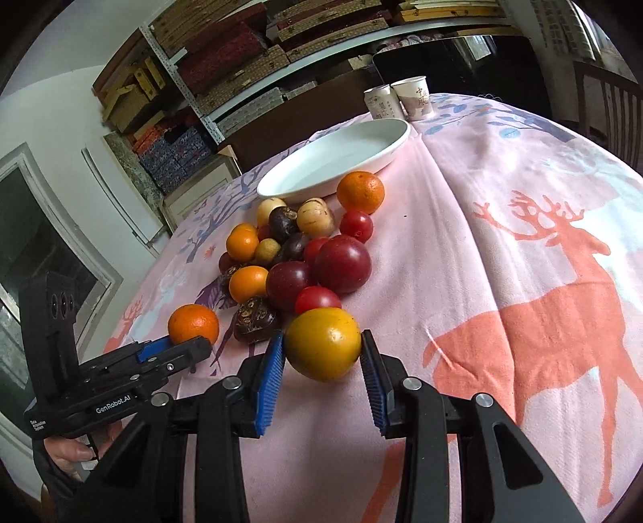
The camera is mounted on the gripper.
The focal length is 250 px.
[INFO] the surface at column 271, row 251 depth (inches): 9.5
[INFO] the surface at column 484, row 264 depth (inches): 5.3
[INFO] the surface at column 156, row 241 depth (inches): 52.7
